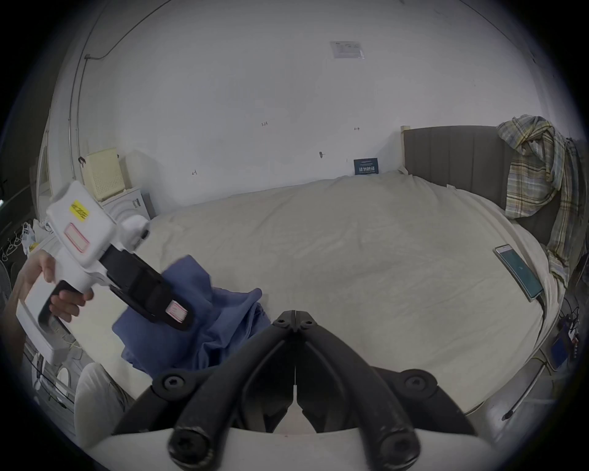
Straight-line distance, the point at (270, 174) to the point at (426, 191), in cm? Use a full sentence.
A string stretched from the point at (270, 174) to the point at (426, 191) would measure 96 cm.

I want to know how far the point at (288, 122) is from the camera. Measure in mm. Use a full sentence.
The point at (288, 122) is at a depth of 997 mm.

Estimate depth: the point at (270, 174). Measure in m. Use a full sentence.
The camera sees the point at (270, 174) at a depth of 1.17 m.

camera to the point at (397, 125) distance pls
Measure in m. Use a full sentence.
The distance from the camera to the point at (397, 125) is 0.92 m.

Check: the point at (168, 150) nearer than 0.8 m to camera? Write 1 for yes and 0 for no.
0

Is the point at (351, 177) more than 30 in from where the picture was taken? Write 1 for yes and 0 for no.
1

